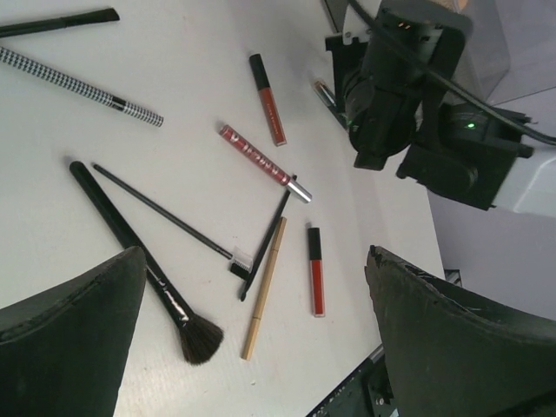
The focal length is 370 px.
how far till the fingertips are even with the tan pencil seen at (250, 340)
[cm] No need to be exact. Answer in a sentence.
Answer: Looking down the gripper's axis, the fingertips are behind the tan pencil seen at (250, 340) by 5 cm.
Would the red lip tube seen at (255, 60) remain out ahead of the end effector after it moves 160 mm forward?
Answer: Yes.
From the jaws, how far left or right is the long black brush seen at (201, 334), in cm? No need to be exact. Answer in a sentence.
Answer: Laterally, the long black brush seen at (201, 334) lies away from the gripper tips by 5 cm to the left.
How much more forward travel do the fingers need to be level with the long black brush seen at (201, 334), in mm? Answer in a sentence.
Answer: Along the gripper's pointing direction, the long black brush seen at (201, 334) lies ahead of the fingertips by 37 mm.
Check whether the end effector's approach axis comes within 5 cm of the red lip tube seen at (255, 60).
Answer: No.
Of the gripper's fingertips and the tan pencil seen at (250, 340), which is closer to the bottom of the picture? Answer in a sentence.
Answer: The tan pencil seen at (250, 340) is nearer the bottom of the picture than the gripper's fingertips.
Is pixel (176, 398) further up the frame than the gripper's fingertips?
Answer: No.
